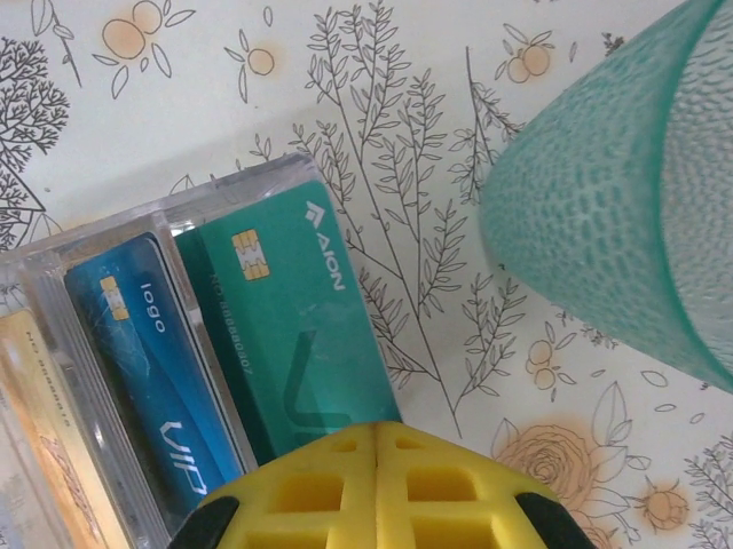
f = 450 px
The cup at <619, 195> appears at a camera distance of 2.6 inches.
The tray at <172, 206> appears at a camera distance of 3.7 inches.
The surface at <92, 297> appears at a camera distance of 4.5 inches.
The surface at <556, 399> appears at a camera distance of 6.7 inches.
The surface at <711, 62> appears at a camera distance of 4.1 inches.
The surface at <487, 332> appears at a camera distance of 6.4 inches.
